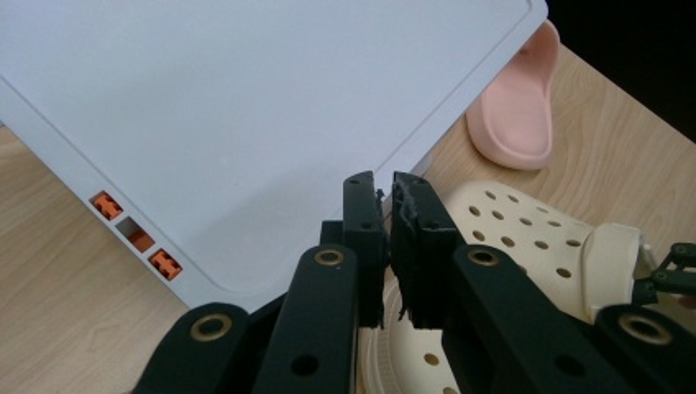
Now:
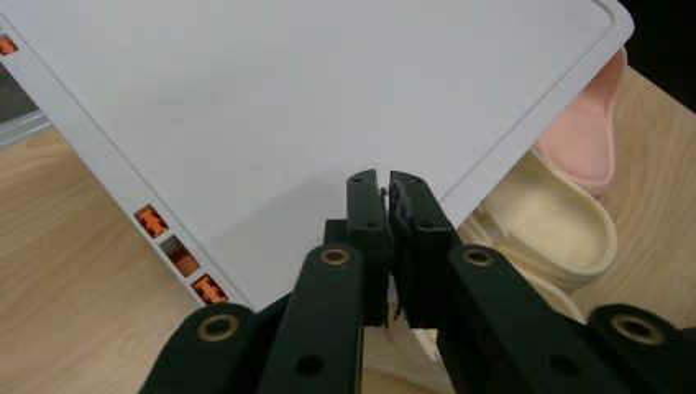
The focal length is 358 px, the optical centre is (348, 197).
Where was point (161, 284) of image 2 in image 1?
[128, 279]
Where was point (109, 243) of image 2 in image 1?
[70, 243]
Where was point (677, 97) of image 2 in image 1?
[609, 75]
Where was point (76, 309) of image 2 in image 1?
[40, 309]
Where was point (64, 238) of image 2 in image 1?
[21, 241]
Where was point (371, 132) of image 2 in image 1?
[315, 117]
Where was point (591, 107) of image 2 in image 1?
[531, 87]
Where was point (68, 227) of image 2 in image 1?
[24, 229]
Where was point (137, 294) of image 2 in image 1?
[103, 290]
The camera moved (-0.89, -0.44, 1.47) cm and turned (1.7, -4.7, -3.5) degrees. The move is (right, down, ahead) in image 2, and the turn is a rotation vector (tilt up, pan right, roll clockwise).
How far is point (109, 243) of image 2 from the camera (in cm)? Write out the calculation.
Same point in image 1: (70, 243)
Lens distortion: small
With the camera's turn undone = (70, 243) rotated by (-1.7, 4.7, 3.5) degrees = (111, 236)
Disparity in y = 236 - 243 = -7 px, too small to triangulate
Depth by eye ≈ 25.9 cm
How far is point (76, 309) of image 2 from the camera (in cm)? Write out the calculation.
Same point in image 1: (40, 309)
Lens distortion: small
With the camera's turn undone = (40, 309) rotated by (-1.7, 4.7, 3.5) degrees = (79, 296)
Disparity in y = 296 - 309 = -13 px
Pixels from centre = 296 - 197 = 99 px
Depth = (focal length × move down - pixels from centre × move ahead) / disparity = (358 × (-0.44) - 99 × 1.47) / (-13) = (-157.52 - 145.53) / (-13) = -303.05 / (-13) = 23.3 cm
